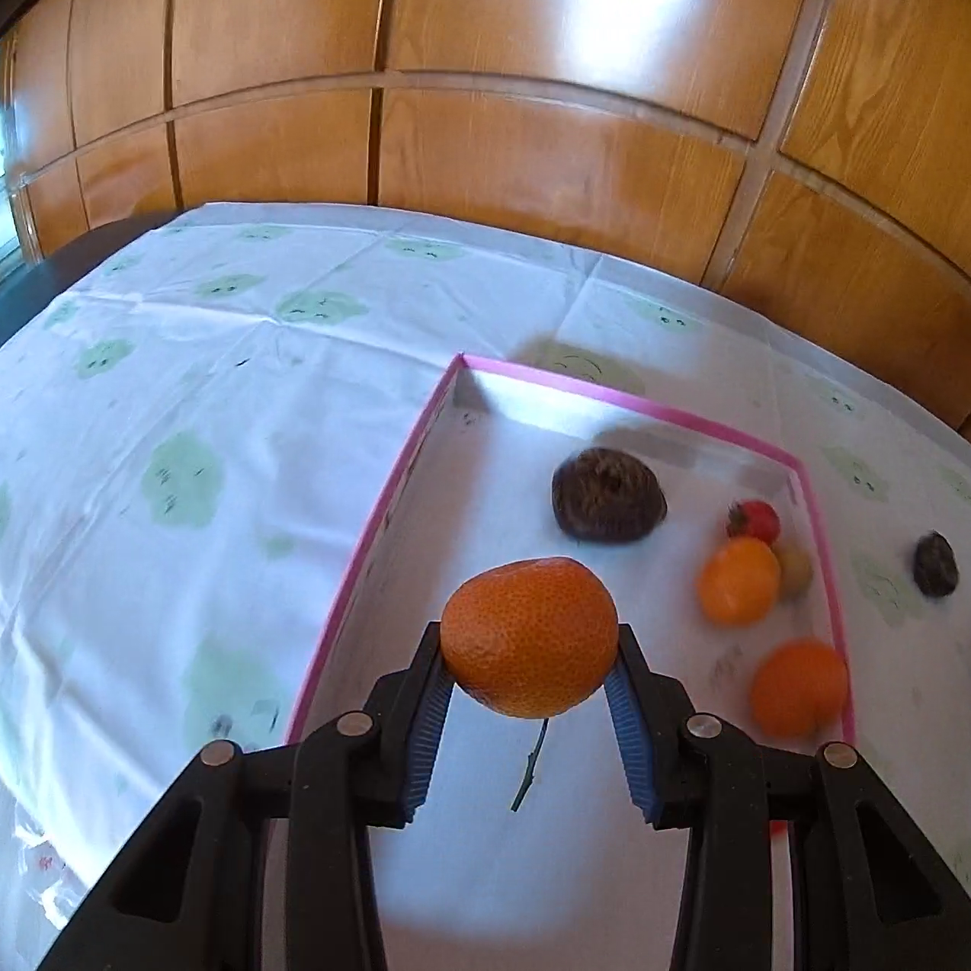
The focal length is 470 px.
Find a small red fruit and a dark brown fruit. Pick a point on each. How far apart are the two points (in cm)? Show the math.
Small red fruit: at (752, 518), depth ~ 19.3 cm
Dark brown fruit: at (608, 498), depth ~ 17.9 cm
Offset in the image plane ~ 7.0 cm
Depth offset = 19.3 - 17.9 = 1.4 cm
Straight-line distance = sqrt(offset in the image plane**2 + depth offset**2) = sqrt(7.0**2 + 1.4**2) = 7.1 cm
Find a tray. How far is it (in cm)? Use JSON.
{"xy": [566, 879], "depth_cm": 11.5}
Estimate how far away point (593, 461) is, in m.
0.19
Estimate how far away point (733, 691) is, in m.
0.16
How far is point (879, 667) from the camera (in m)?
0.19
